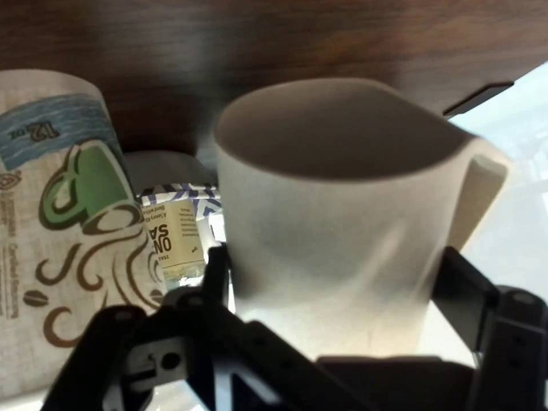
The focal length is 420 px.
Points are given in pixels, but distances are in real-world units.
Prompt: I'd like to know the distance between the spot at pixel (284, 41) and the spot at pixel (367, 391).
Response: The straight-line distance between the spot at pixel (284, 41) and the spot at pixel (367, 391) is 145 mm.

Prompt: Between the spot at pixel (257, 79) and the spot at pixel (196, 56), which is nearer the lens?
Response: From the camera's viewpoint, the closer of the spot at pixel (196, 56) and the spot at pixel (257, 79) is the spot at pixel (196, 56).

Prompt: Could you estimate how much farther the spot at pixel (284, 41) is from the camera than the spot at pixel (121, 206)?
Response: With the spot at pixel (121, 206) set to zero depth, the spot at pixel (284, 41) sits at 25 mm.

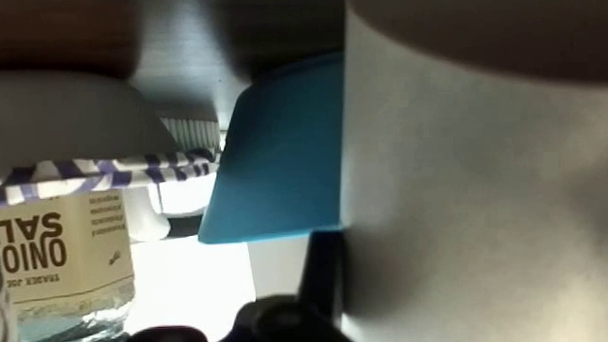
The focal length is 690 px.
Prompt: I'd like to know the distance between the spot at pixel (13, 282) and the spot at pixel (38, 16).
Response: The straight-line distance between the spot at pixel (13, 282) and the spot at pixel (38, 16) is 115 mm.

Prompt: Between the spot at pixel (516, 31) and the spot at pixel (13, 282), which is nearer the lens?
Response: From the camera's viewpoint, the closer of the spot at pixel (13, 282) and the spot at pixel (516, 31) is the spot at pixel (516, 31).

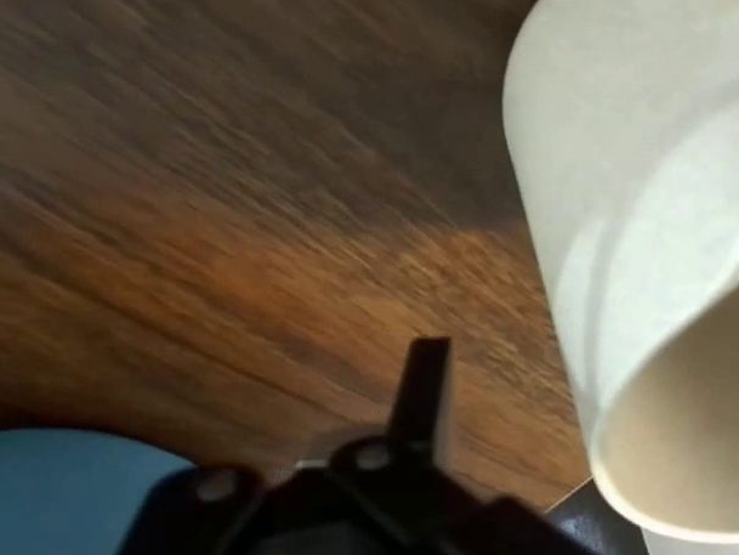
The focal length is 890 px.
Prompt: I'd like to know the distance between the spot at pixel (636, 29) and the spot at pixel (512, 243).
Response: The straight-line distance between the spot at pixel (636, 29) and the spot at pixel (512, 243) is 100 mm.

Prompt: Between the spot at pixel (636, 29) and the spot at pixel (512, 243), which is nearer the lens?
Response: From the camera's viewpoint, the closer of the spot at pixel (512, 243) and the spot at pixel (636, 29) is the spot at pixel (636, 29).

